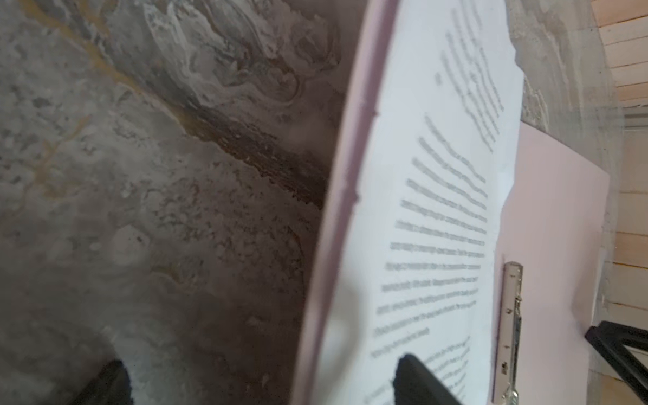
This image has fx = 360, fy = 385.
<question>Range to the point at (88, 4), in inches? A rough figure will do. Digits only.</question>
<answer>3</answer>
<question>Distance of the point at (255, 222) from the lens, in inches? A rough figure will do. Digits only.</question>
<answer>5</answer>
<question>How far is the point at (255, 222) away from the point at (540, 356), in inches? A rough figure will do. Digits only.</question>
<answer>14</answer>
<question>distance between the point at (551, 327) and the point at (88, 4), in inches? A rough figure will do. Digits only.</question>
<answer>18</answer>
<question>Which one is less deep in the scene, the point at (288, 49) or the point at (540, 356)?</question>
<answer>point at (288, 49)</answer>
